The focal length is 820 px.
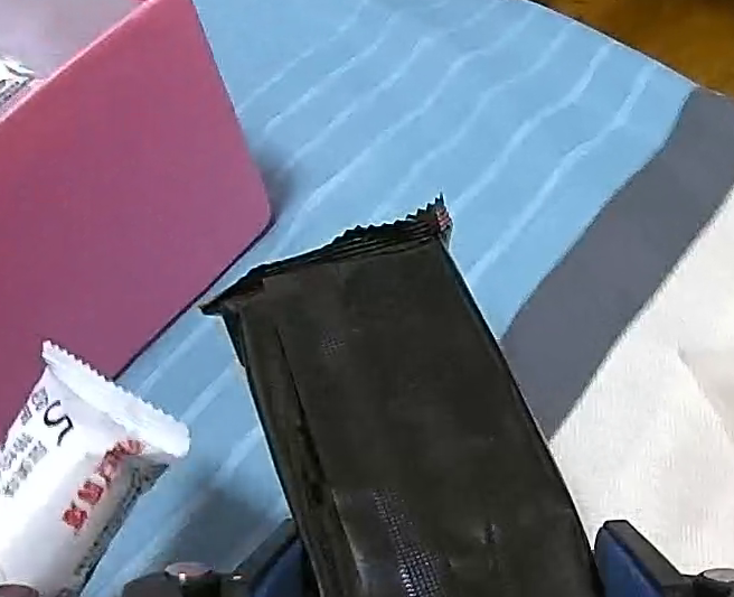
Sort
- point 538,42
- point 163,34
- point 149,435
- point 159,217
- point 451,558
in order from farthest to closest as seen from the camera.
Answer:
1. point 538,42
2. point 159,217
3. point 163,34
4. point 149,435
5. point 451,558

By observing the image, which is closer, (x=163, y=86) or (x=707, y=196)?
(x=163, y=86)

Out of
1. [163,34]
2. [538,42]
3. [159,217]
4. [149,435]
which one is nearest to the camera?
[149,435]

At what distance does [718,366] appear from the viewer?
238 mm

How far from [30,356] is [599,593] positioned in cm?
19.3

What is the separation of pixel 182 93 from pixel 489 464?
163mm

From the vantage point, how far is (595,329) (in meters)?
0.256

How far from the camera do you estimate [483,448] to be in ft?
0.470

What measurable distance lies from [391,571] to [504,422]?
34 millimetres

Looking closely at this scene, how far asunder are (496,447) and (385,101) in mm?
230

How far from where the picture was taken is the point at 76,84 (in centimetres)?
22.0

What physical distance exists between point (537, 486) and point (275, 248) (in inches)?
7.39

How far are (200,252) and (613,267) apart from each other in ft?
0.464

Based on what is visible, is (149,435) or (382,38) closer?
(149,435)

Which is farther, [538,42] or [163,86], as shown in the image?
[538,42]

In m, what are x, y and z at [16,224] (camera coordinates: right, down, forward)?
(-0.101, -0.022, 0.224)

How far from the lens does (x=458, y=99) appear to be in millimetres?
337

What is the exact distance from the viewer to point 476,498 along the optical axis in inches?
5.41

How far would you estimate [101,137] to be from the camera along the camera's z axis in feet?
0.768

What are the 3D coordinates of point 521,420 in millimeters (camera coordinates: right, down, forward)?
(28, 22, 147)

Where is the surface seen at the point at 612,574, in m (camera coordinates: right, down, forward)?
(0.038, 0.043, 0.122)

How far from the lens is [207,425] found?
0.270m

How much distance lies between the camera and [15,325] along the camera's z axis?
24.0 cm
